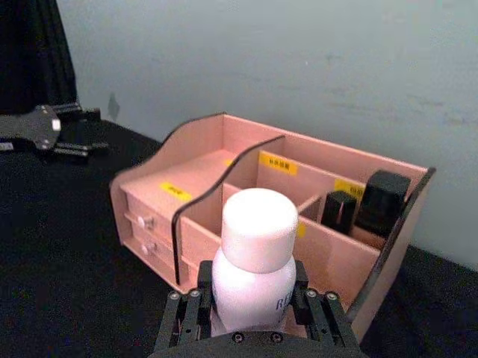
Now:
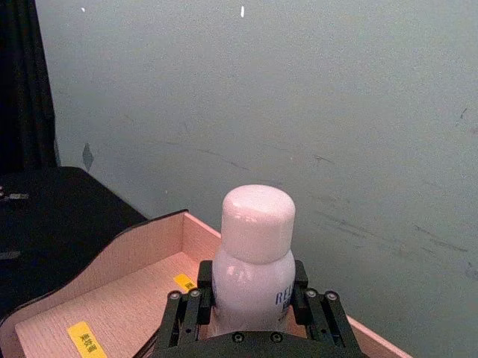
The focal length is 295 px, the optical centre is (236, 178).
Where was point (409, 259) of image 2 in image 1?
[404, 123]
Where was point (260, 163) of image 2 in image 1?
[280, 73]
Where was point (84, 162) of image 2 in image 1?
[109, 114]
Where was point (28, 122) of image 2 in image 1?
[52, 82]
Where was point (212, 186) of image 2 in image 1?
[238, 105]
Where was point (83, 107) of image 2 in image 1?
[105, 59]
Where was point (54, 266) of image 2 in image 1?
hidden
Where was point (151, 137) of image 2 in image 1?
[177, 73]
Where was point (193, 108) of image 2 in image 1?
[217, 37]
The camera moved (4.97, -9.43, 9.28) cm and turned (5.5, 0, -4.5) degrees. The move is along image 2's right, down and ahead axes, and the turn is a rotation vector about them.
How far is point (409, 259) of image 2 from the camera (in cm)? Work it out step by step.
In image 1: (404, 123)
Lens distortion: small
Corrected for the turn = (404, 123) rotated by (-5.5, 0, 4.5) degrees = (405, 165)
Disparity in y = 165 - 259 = -94 px
Pixels from centre = 165 - 178 = -13 px
Depth = (focal length * move down - pixels from centre * move ahead) / disparity = (295 * (-9.43) - (-13) * 9.28) / (-94) = (-2781.85 - (-120.64)) / (-94) = -2661.21 / (-94) = 28.3 cm
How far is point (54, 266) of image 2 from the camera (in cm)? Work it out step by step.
In image 1: hidden, so can't triangulate
Depth by eye ≈ 44.0 cm
